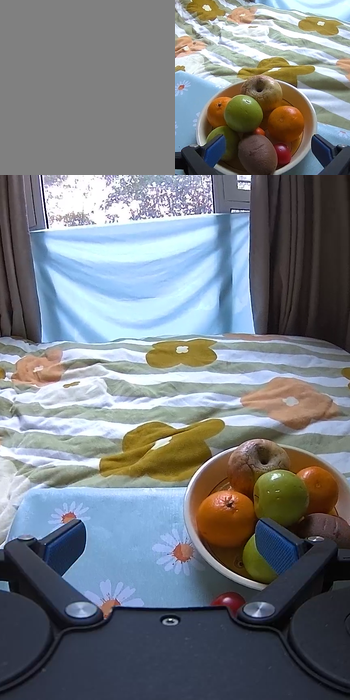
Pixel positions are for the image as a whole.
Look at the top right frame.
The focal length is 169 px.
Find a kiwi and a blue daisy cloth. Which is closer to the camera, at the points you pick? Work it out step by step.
Kiwi: pixel (257, 155), depth ~ 20.2 cm
Blue daisy cloth: pixel (179, 102), depth ~ 36.1 cm
Compare the depths: 20.2 < 36.1
Answer: kiwi
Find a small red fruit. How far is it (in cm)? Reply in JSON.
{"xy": [283, 153], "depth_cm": 23.1}
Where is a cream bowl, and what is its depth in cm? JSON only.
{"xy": [308, 102], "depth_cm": 28.6}
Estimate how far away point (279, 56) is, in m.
0.773
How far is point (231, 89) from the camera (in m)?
0.330
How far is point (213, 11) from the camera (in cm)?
114.6
